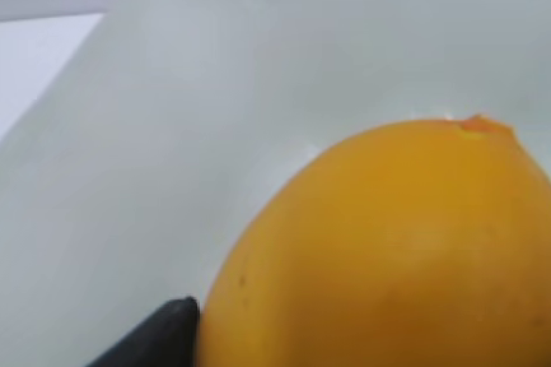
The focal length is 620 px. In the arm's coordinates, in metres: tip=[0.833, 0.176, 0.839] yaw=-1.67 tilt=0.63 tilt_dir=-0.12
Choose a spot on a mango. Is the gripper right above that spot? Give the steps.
Mango: pixel (387, 315)
Spot straight below the gripper: (374, 344)
Offset right in the image ~ 0.001 m
Offset up in the image ~ 0.003 m
Image right, in the arm's axes = (cos(yaw), sin(yaw)) = (cos(-1.67), sin(-1.67)) = (-0.099, -0.995)
Image up, in the arm's axes = (-sin(yaw), cos(yaw)) = (0.995, -0.099)
Move = offset right * image right + offset up * image up = 0.001 * (-0.099, -0.995) + 0.003 * (0.995, -0.099) = (0.003, -0.001) m
Goal = tip + move = (0.833, 0.176) + (0.003, -0.001) = (0.836, 0.175) m
Length of the move = sqrt(0.003**2 + (-0.001)**2) = 0.003 m
Lined up (within 0.02 m)? 0.003 < 0.02, so yes
